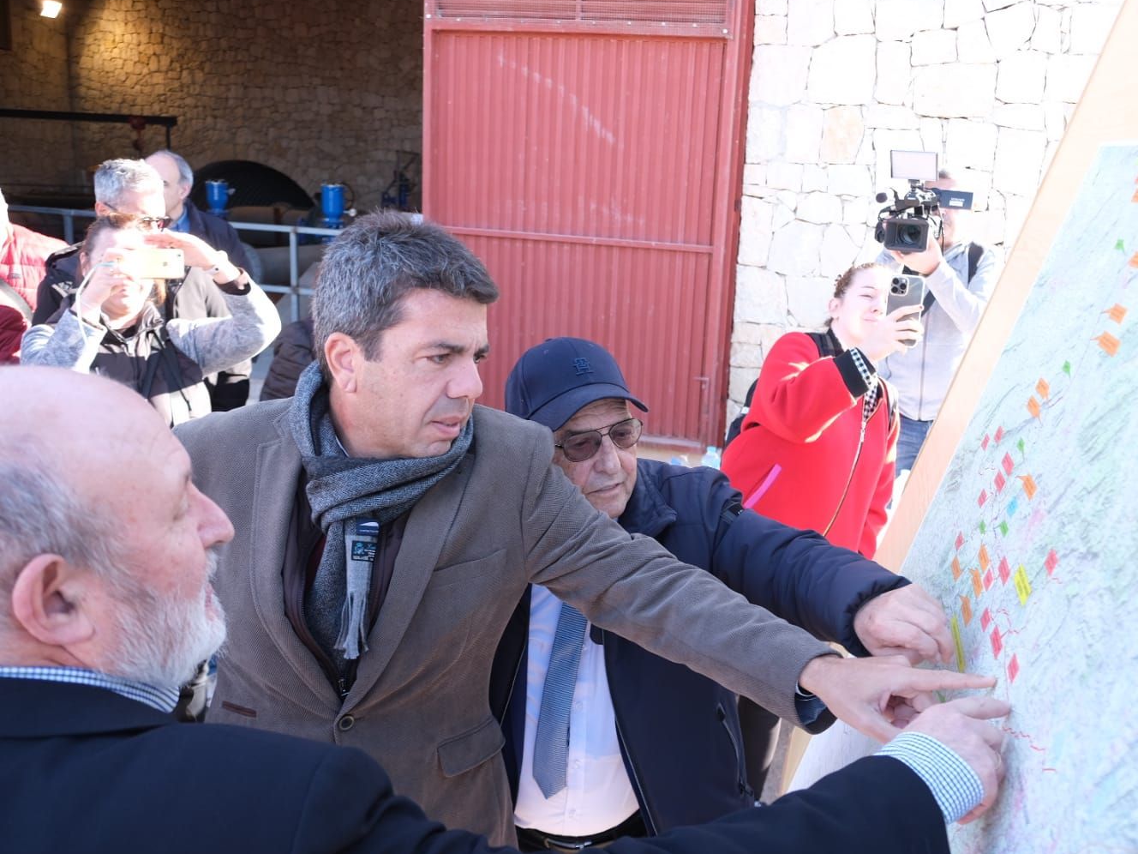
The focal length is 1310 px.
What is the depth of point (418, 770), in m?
1.905
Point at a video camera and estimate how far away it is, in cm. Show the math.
Pixel: (915, 204)
Endpoints: (901, 252), (930, 152)
Size in pixels = √((930 − 901)² + (252 − 152)²) = 104 px
Physical size ≈ 26.5 cm
Depth = focal length × physical size ÷ size in pixels = 1310 × 26.5 ÷ 104 = 333.8 cm
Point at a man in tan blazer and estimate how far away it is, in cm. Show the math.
Pixel: (446, 544)
Endpoints: (210, 417), (890, 736)
Size in pixels = √((890 − 210)² + (736 − 417)²) = 751 px
Physical size ≈ 108.6 cm
Depth = focal length × physical size ÷ size in pixels = 1310 × 108.6 ÷ 751 = 189.4 cm
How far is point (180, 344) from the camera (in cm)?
337.6
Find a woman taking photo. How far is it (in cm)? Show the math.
Pixel: (823, 440)
Endpoints: (753, 786), (864, 263)
Size in pixels = √((864 − 753)² + (786 − 263)²) = 535 px
Physical size ≈ 118.7 cm
Depth = focal length × physical size ÷ size in pixels = 1310 × 118.7 ÷ 535 = 290.6 cm
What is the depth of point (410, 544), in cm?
185.4
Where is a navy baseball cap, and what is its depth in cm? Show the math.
Pixel: (564, 381)
Endpoints: (505, 391), (621, 371)
Size in pixels = √((621 − 505)² + (391 − 371)²) = 118 px
Physical size ≈ 20.1 cm
Depth = focal length × physical size ÷ size in pixels = 1310 × 20.1 ÷ 118 = 223.1 cm
